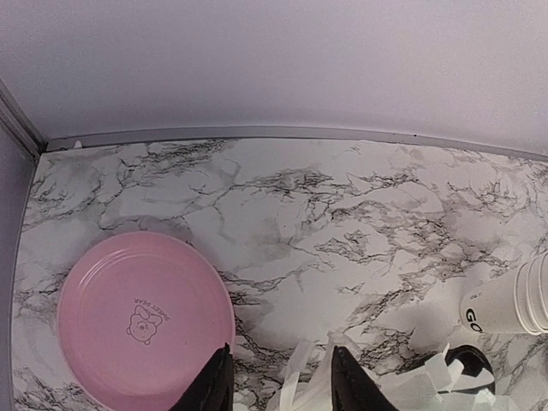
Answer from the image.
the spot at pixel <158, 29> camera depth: 24 centimetres
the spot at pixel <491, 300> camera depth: 27 centimetres
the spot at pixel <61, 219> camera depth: 30 centimetres
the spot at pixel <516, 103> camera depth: 37 centimetres
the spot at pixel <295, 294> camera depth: 31 centimetres
